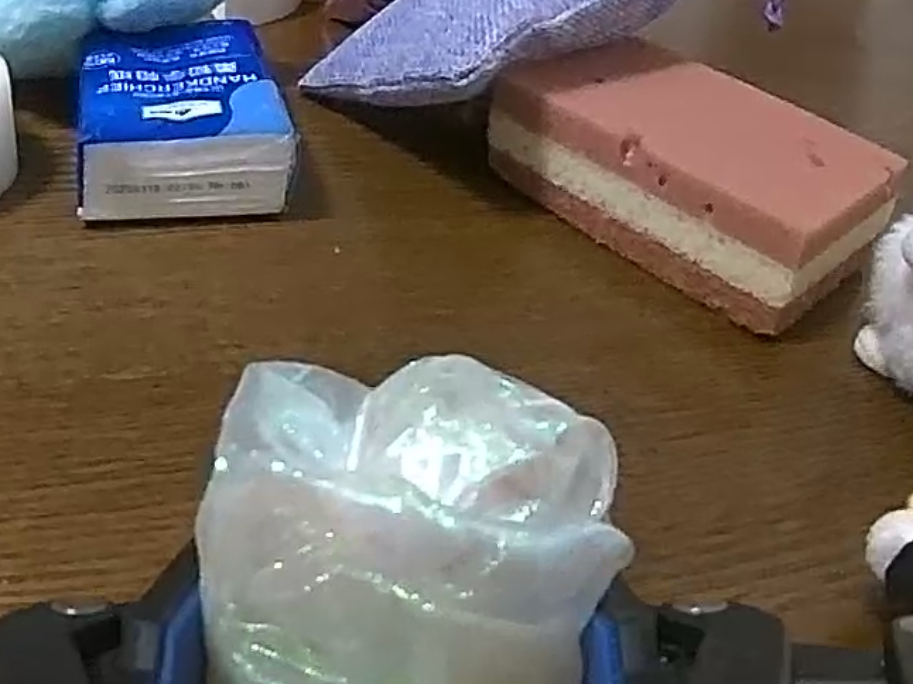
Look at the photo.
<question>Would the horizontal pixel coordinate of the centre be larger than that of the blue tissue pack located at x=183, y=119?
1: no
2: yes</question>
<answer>2</answer>
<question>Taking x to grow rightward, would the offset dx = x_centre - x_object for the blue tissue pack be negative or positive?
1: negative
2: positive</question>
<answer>2</answer>
